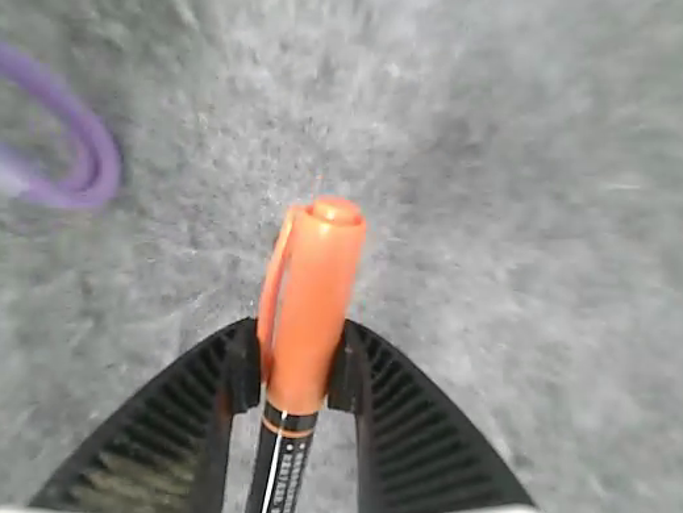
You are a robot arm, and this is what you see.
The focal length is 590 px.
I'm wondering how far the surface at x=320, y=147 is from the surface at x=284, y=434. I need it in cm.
7.6 cm
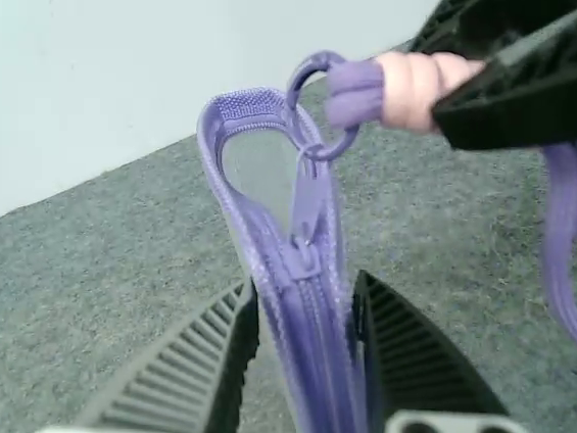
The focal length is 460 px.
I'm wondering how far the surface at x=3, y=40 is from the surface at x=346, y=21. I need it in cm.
40.8 cm
